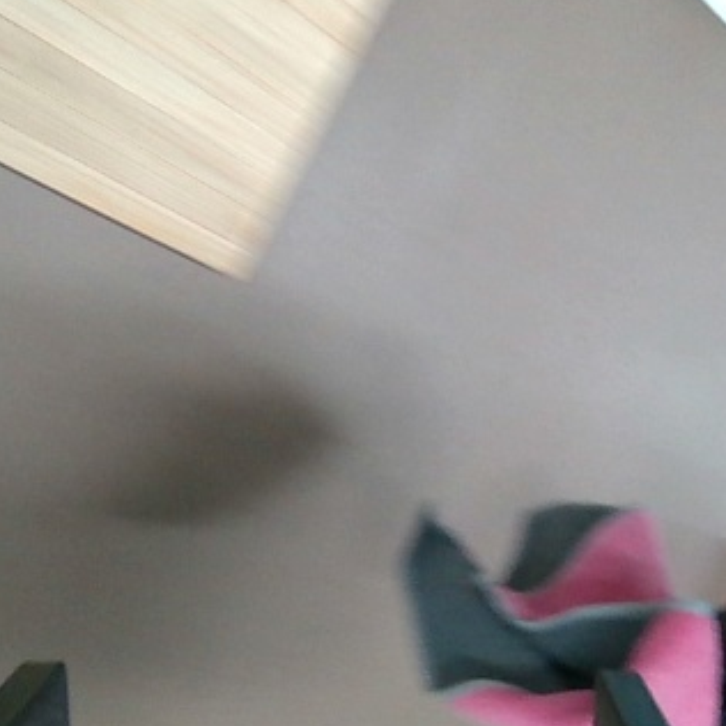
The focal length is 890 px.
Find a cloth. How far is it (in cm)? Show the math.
Pixel: (515, 649)
Edges: (422, 645), (713, 616)
Apparent size = √((713 − 422)² + (645 − 616)²) = 292 px
Physical size ≈ 10.8 cm
Distance from the camera = focal length × physical size ÷ apparent size = 890 × 10.8 ÷ 292 = 32.9 cm
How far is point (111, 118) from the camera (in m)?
0.47
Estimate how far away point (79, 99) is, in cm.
46.2
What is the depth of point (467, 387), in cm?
68.1
